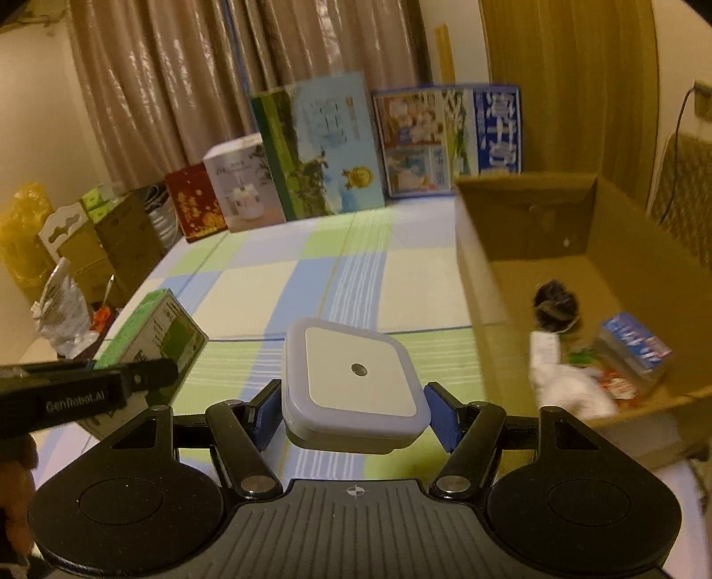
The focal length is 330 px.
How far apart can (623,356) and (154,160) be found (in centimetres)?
198.8

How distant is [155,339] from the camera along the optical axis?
0.20m

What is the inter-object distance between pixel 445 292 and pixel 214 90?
148.1 centimetres

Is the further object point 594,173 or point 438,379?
point 594,173

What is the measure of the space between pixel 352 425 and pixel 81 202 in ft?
5.70

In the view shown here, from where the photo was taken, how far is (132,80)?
1.12 m

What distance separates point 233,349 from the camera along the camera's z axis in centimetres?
40.8

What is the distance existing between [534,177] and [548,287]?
0.14 metres

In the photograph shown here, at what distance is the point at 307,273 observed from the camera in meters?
0.51

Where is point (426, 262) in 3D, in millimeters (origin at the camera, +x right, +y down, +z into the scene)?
(103, -64, 470)

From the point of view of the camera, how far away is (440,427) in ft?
0.37

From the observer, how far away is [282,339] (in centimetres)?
40.7

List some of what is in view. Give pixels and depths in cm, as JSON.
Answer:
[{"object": "open brown corrugated cardboard carton", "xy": [484, 267], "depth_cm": 23.7}, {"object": "small dark central sensor", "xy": [360, 369], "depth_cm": 13.2}]

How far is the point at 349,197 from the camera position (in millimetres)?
617

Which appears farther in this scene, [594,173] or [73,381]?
[594,173]

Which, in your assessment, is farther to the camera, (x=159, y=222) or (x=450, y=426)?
(x=159, y=222)

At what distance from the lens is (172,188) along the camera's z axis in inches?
23.76

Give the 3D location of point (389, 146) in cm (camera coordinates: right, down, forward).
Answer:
(6.5, -30.5, 57.7)
